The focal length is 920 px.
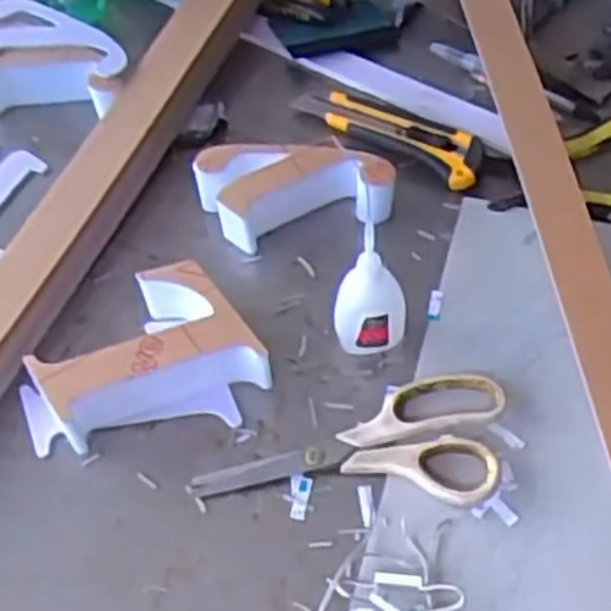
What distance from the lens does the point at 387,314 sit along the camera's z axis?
1.884 ft

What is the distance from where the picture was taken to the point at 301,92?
0.732 meters

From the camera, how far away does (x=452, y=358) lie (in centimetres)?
58.9

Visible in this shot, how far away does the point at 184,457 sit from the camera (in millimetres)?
560

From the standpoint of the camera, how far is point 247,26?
78.9cm

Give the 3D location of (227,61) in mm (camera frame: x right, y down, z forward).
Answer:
(-64, -204, 769)

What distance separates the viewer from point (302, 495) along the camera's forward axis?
1.774 ft

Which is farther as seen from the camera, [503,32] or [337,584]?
[503,32]

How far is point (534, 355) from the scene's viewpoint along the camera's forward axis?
0.584 m

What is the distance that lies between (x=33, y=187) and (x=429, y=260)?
301 mm

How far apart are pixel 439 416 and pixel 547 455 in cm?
6.8

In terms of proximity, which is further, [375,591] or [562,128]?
[562,128]

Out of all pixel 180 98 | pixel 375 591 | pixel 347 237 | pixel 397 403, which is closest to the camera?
pixel 375 591

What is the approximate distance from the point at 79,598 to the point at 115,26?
0.514 meters

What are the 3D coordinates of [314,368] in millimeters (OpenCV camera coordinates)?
(6, 40, 591)

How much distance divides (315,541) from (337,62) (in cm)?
40.3

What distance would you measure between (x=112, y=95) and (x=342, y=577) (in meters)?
0.401

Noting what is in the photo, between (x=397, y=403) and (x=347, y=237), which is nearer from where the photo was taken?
(x=397, y=403)

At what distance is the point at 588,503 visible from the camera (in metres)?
0.523

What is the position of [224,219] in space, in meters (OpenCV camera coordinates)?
(-0.057, -0.061, 0.657)

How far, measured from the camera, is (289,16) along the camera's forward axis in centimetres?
77.8

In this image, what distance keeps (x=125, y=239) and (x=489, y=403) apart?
28.0 cm

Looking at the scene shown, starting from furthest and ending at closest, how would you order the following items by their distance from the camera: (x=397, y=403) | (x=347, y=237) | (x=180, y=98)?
(x=180, y=98)
(x=347, y=237)
(x=397, y=403)
